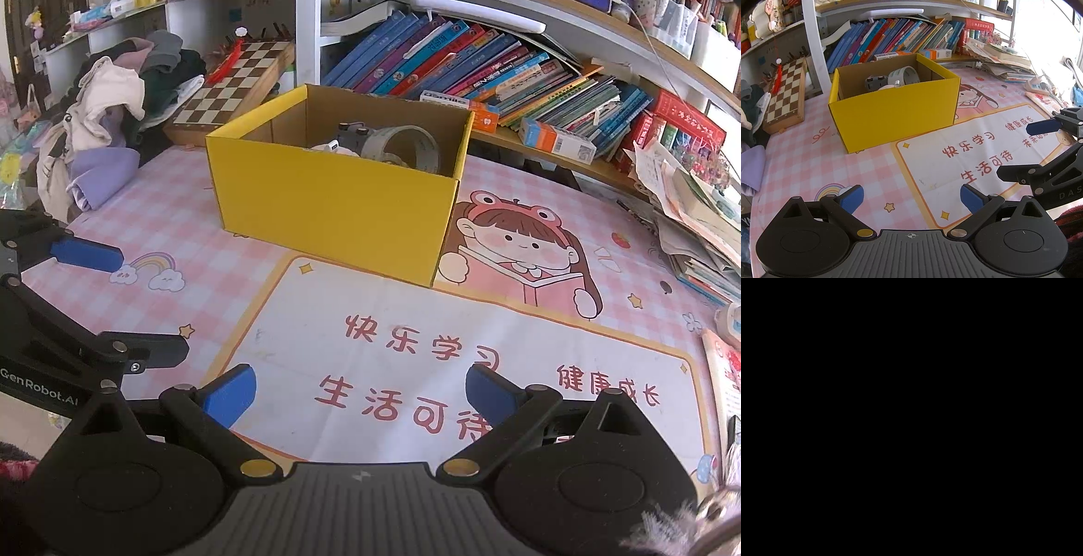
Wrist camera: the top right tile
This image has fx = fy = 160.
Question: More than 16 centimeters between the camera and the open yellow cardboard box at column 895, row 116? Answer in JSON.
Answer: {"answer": true}

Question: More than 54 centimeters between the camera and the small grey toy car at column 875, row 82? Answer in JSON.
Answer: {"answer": false}

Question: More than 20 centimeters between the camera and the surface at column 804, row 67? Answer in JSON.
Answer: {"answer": true}

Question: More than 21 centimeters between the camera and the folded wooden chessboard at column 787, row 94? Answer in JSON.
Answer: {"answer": true}

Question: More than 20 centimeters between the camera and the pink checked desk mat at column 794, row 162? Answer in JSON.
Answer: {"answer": true}

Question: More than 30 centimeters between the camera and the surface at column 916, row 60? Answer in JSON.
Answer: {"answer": true}

